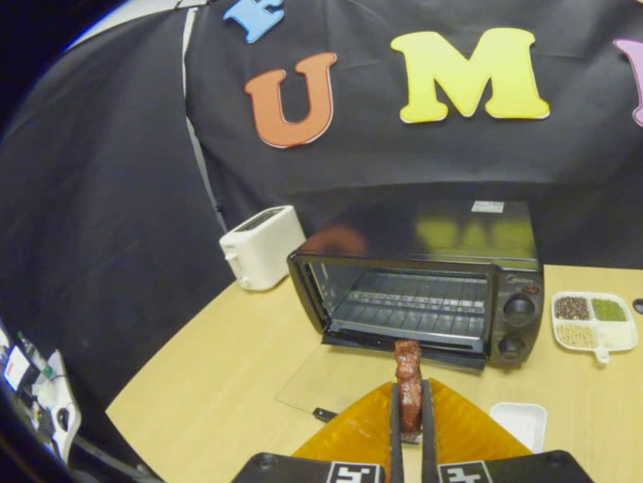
Prompt: Please compute the straight-line distance between the black toaster oven at 423,286 and the small white tray at 521,423.
Response: 331 millimetres

Prompt: How far back from the lens is the white pop-up toaster at 261,246?
Response: 705 millimetres

Prompt: Depth estimate for the black toaster oven at 423,286, please.
Response: 507 millimetres

Prompt: What's the straight distance from the surface at 498,446 over to the white pop-up toaster at 261,246?
Response: 681 millimetres

Prompt: The surface at 352,102 — depth?
Response: 695 millimetres

Prompt: Is the surface at 498,377 further away from the camera than the small white tray at 521,423? True or false?
Response: true

Prompt: the surface at 498,446 further than 30 millimetres from cam
True or false?
Response: true

